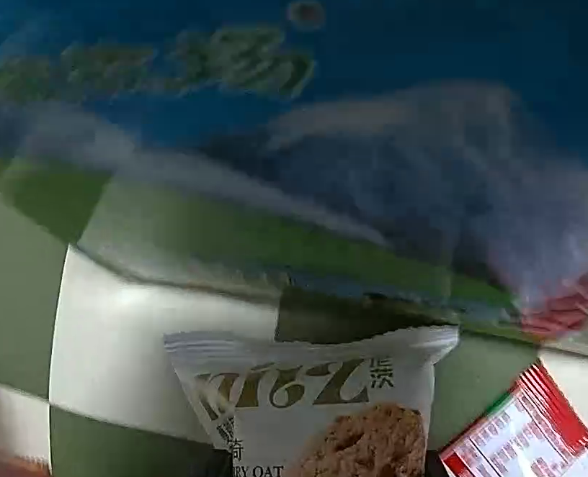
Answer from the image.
From this vantage point, how far off is pixel <572, 382>?
~0.142m.

How far is pixel <86, 368> from where the picture was taken?
~0.181m.

In three-dimensional space, how far apart are pixel <86, 368> and pixel <149, 287>?
~0.048m.

